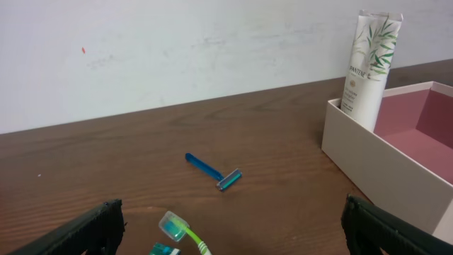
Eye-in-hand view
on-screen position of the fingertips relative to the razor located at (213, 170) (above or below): Below.
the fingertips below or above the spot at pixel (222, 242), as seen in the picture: Above.
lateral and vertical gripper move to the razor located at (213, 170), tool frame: Left 2cm, down 15cm.
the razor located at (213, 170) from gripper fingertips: 27cm.
